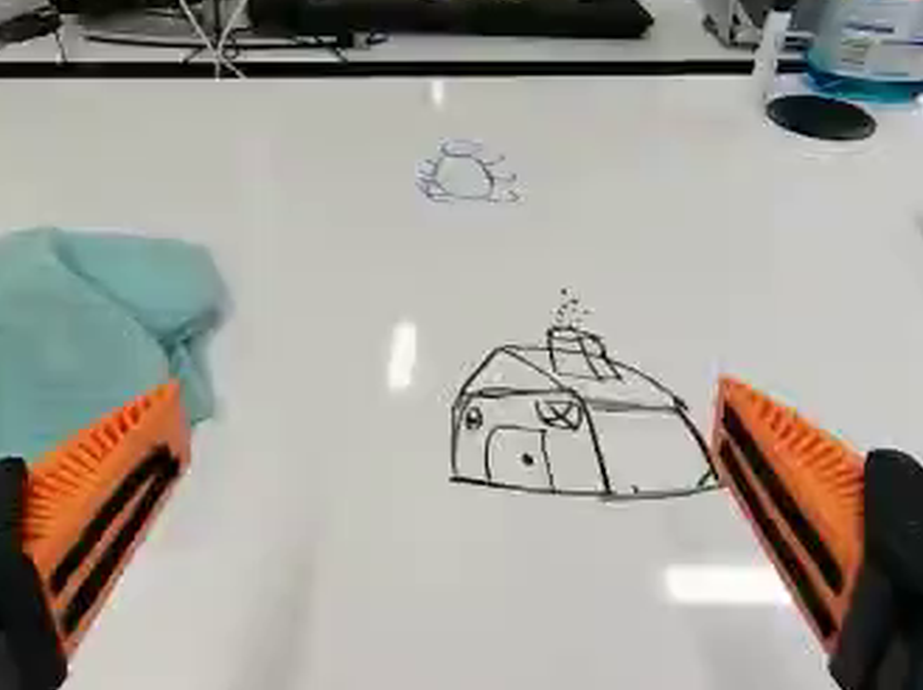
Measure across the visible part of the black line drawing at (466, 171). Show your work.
Physical span ≈ 6.8 cm
Edges: (419, 169), (506, 173)
Span in pixels = √((506 − 419)² + (173 − 169)²) = 87 px
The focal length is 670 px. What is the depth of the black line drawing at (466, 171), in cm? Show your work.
Distance = focal length × physical span / span in pixels = 670 × 6.8 / 87 = 52.4 cm
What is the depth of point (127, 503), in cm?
15.2
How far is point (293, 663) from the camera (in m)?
0.244
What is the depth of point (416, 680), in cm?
24.0
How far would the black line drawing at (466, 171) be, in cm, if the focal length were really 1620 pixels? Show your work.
Distance = focal length × physical span / span in pixels = 1620 × 6.8 / 87 = 126.6 cm
